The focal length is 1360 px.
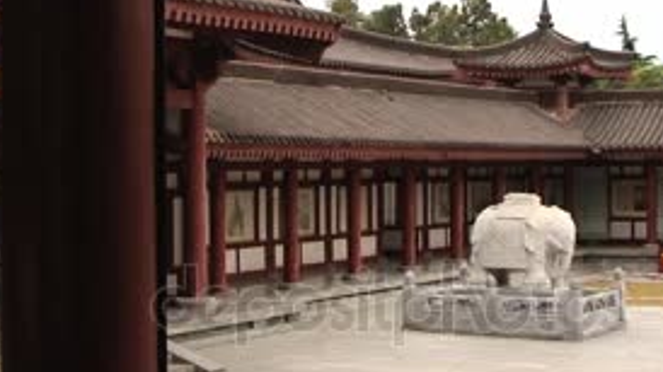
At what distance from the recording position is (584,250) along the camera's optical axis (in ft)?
111

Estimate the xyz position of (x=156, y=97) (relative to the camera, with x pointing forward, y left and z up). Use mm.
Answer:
(5171, 665, 335)

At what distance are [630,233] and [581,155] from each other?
8.16ft

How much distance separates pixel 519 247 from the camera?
21327 mm

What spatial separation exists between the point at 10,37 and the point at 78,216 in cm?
78

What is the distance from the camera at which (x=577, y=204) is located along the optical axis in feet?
114

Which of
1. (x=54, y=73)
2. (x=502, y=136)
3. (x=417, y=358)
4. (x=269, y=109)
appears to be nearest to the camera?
(x=54, y=73)

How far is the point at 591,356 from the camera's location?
18128mm

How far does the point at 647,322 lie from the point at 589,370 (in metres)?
5.60

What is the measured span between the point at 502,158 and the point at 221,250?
10.6 meters

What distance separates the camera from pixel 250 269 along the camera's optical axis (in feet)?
81.3

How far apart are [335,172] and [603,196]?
9716mm

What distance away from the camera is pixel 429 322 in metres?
20.9

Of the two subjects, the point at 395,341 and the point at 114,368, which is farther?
the point at 395,341

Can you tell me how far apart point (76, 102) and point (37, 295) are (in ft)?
2.61

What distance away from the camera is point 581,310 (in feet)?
64.9

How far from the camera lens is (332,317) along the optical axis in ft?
72.5

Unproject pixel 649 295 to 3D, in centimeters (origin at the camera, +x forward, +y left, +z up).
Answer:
(2661, -628, -218)

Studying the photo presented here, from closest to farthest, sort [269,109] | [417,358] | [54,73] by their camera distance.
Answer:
[54,73]
[417,358]
[269,109]

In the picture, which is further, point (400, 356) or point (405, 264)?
point (405, 264)

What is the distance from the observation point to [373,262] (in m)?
29.3

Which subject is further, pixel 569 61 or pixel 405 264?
pixel 569 61

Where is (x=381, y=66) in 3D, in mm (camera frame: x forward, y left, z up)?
(39342, -1442, 3483)
